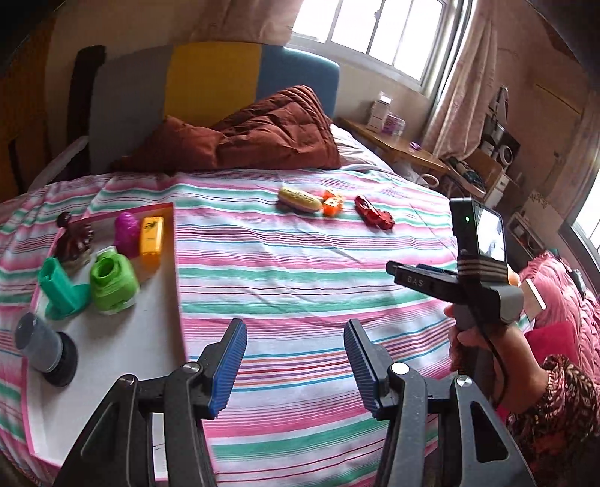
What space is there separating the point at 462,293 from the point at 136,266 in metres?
0.34

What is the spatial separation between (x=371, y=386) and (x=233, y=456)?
0.14 metres

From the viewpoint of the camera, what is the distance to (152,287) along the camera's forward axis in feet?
0.68

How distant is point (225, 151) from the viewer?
397 millimetres

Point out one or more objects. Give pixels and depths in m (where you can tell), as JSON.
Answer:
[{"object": "pink-rimmed tray", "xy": [175, 262], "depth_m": 0.202}, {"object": "teal holder", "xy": [60, 289]}, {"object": "orange bottle", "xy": [151, 240], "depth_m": 0.214}, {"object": "purple egg", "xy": [126, 234], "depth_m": 0.215}, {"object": "dark figurine", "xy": [75, 240]}, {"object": "grey canister", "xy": [43, 343]}]

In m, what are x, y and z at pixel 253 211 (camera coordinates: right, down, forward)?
(-0.064, -0.078, 0.344)

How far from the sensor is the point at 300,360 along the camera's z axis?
0.648 ft

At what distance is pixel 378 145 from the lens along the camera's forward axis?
3.027 ft

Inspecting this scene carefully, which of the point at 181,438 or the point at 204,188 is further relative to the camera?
the point at 204,188

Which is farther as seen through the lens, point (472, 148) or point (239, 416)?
point (472, 148)

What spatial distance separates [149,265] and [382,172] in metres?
0.64

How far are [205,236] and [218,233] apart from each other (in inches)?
0.76

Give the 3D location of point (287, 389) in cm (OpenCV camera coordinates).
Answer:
(-0.7, 10.9, 17.5)

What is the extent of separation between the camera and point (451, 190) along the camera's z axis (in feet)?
4.88

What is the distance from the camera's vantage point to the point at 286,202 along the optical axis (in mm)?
368

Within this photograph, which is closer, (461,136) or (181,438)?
(181,438)

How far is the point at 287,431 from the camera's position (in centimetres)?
14.7

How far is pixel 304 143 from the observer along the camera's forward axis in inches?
19.28
